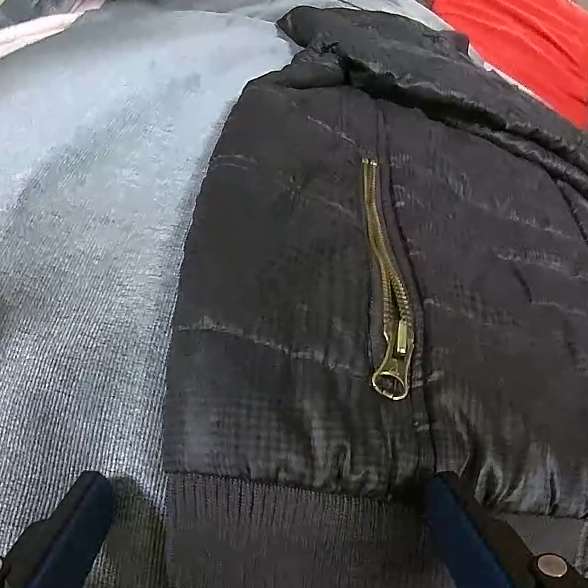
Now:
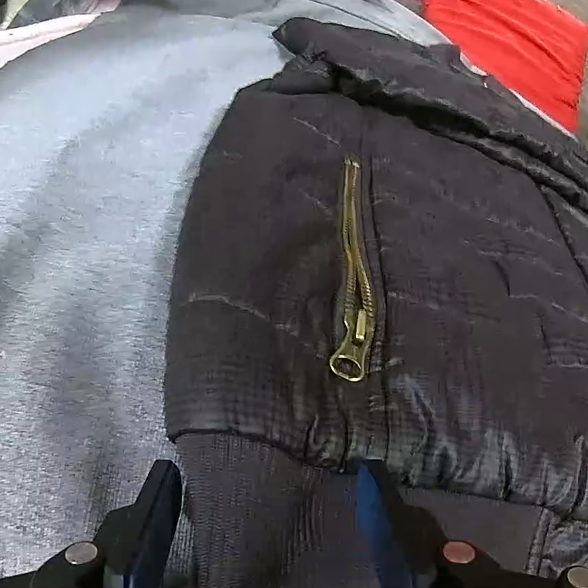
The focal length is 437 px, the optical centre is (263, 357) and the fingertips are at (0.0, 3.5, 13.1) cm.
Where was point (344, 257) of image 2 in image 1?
[374, 263]
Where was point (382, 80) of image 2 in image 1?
[396, 73]
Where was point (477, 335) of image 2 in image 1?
[511, 344]
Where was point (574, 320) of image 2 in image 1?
out of view
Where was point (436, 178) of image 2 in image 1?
[455, 176]
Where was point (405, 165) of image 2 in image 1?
[424, 162]
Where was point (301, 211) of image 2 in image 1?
[320, 217]
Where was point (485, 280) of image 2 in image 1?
[508, 288]
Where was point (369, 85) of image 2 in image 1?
[382, 79]
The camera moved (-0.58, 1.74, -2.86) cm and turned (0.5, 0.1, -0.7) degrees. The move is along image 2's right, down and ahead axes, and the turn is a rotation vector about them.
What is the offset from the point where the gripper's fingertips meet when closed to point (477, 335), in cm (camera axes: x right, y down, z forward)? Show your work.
Match in image 1: (511, 344)
Lens distortion: too large to triangulate
Estimated depth: about 15.2 cm
Right of the camera: about 8.1 cm
Down from the camera: about -0.8 cm
From the fingertips = (right, down, depth) - fingertips = (8.1, -0.8, 15.2) - (0.0, 3.5, 13.1) = (8.1, -4.3, 2.1) cm
Between the fingers? no
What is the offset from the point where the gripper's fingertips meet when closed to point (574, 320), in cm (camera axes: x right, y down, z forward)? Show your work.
Match in image 1: out of view, so can't triangulate
Estimated depth: about 18.3 cm
Right of the camera: about 16.0 cm
Down from the camera: about -1.9 cm
From the fingertips = (right, down, depth) - fingertips = (16.0, -1.9, 18.3) - (0.0, 3.5, 13.1) = (16.0, -5.4, 5.2) cm
Between the fingers? no
